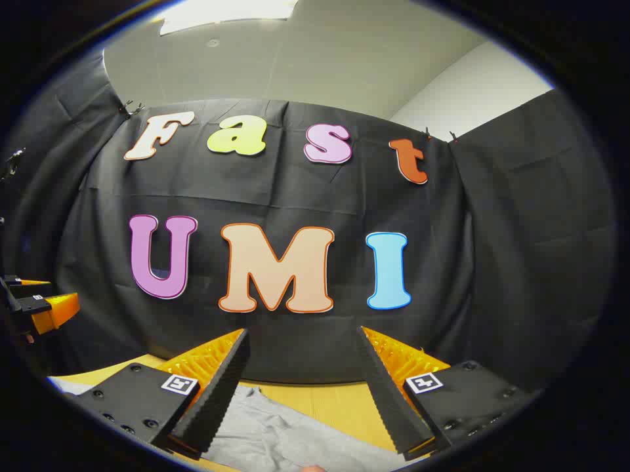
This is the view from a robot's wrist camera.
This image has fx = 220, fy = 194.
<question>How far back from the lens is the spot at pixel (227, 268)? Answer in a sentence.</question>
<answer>The spot at pixel (227, 268) sits 63.0 cm from the camera.</answer>
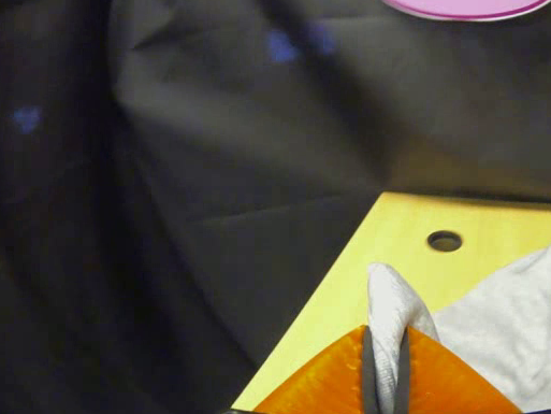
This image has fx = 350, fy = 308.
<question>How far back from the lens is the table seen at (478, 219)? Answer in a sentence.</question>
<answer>The table seen at (478, 219) sits 44.6 cm from the camera.</answer>
